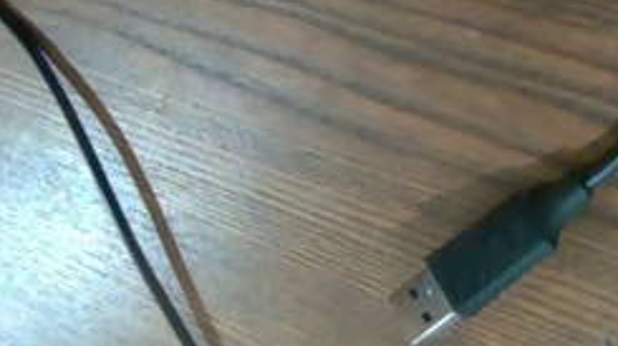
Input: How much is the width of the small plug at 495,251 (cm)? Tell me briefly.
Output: Roughly 1.5 centimeters.
